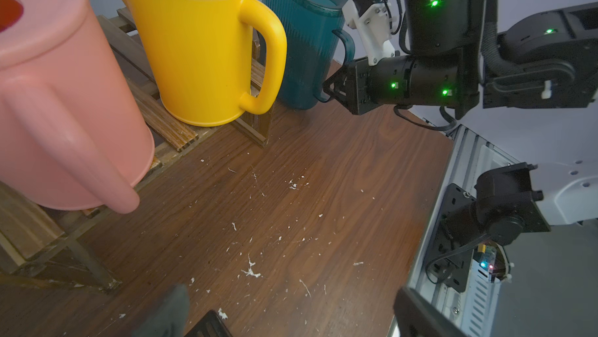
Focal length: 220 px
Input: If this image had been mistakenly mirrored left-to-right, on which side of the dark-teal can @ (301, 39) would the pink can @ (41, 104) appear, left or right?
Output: Right.
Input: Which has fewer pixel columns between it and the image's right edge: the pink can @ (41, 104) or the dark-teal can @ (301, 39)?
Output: The dark-teal can.
